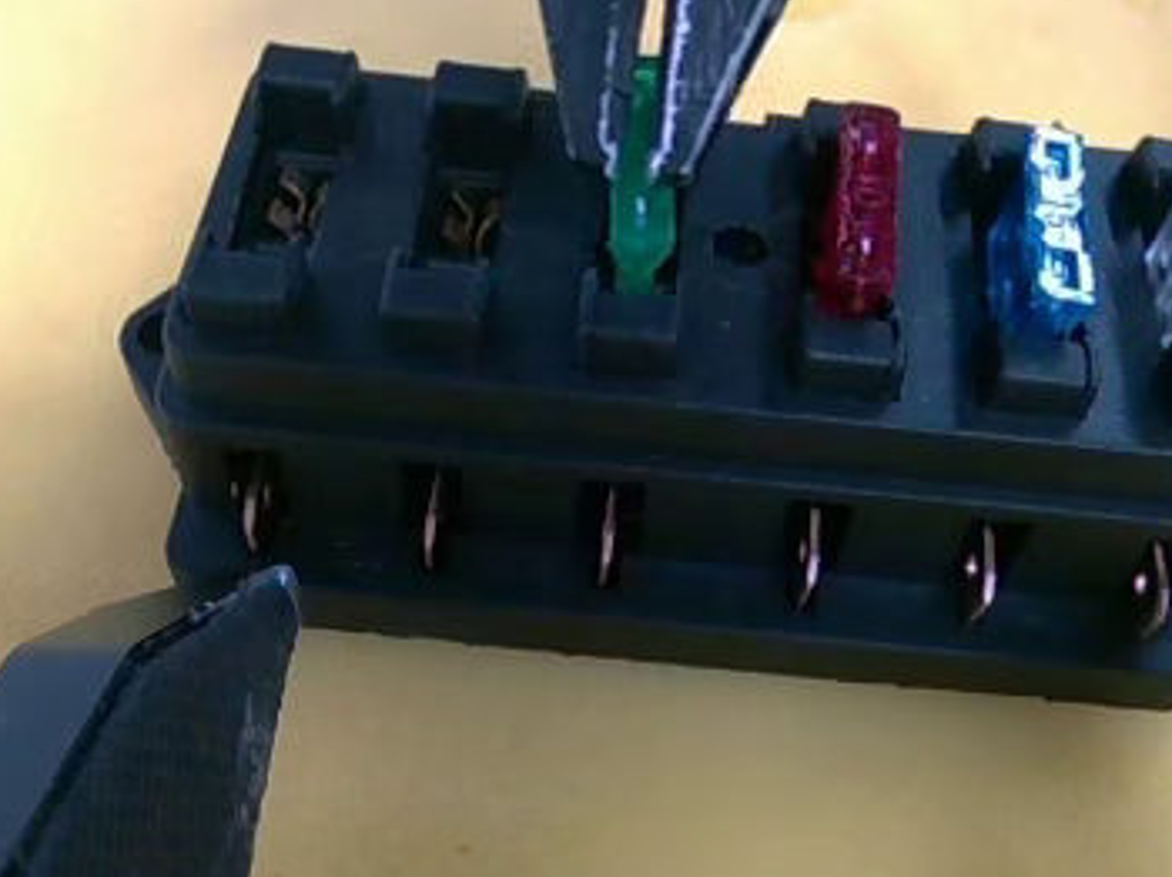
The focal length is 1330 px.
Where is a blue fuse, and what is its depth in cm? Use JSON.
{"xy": [1043, 282], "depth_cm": 10.6}
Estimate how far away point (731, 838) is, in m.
0.116
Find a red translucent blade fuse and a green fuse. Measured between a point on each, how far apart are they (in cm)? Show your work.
Red translucent blade fuse: pixel (858, 225), depth ≈ 10.7 cm
Green fuse: pixel (641, 205), depth ≈ 10.3 cm
Gap in the image plane ≈ 1.8 cm
Depth gap = 10.7 - 10.3 = 0.4 cm
Distance = √(gap in the image plane² + depth gap²) = √(1.8² + 0.4²) = 1.8 cm
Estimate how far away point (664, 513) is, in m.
0.113
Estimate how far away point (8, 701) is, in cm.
7.0
